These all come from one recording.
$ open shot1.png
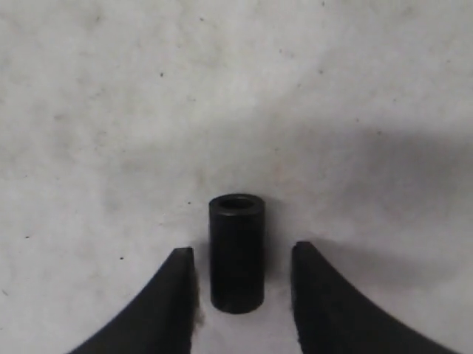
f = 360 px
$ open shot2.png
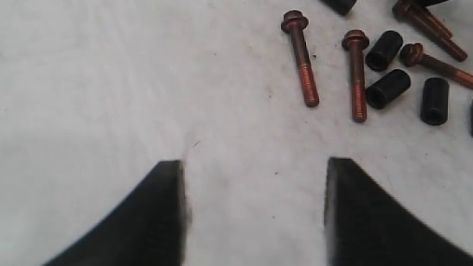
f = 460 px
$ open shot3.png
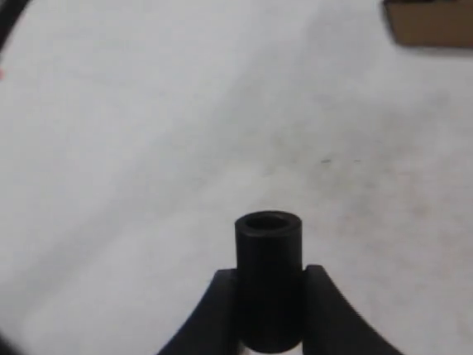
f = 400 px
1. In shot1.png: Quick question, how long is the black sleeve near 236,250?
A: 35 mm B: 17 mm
A
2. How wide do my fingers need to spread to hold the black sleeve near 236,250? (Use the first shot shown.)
16 mm
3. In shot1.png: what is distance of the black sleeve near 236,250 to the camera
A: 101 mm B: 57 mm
A
